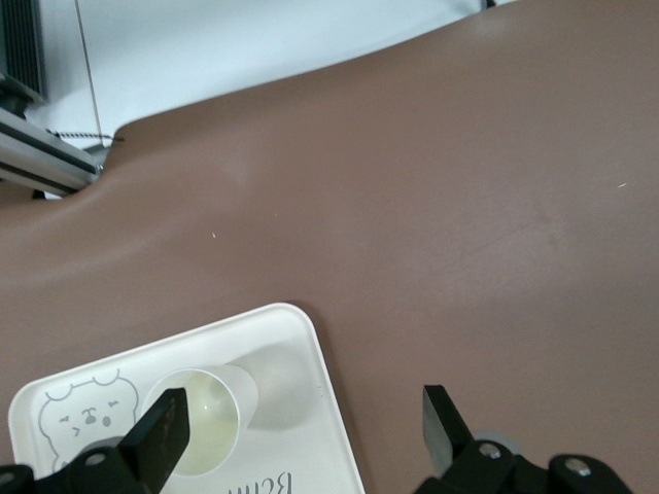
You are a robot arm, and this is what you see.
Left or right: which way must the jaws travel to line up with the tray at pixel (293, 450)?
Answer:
Left
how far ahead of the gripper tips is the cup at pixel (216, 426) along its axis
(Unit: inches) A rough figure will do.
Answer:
About 7in
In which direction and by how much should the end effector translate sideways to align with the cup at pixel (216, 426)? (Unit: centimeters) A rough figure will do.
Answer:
Left: 9cm
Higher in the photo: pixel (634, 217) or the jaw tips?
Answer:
Pixel (634, 217)
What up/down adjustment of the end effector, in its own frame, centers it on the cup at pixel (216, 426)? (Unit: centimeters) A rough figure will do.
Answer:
Down: 13cm
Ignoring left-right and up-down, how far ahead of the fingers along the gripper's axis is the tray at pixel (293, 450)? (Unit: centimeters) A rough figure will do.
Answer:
About 18cm
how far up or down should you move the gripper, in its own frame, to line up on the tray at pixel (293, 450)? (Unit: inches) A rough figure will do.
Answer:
Down: 6in
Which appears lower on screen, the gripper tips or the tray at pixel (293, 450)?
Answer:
The tray at pixel (293, 450)
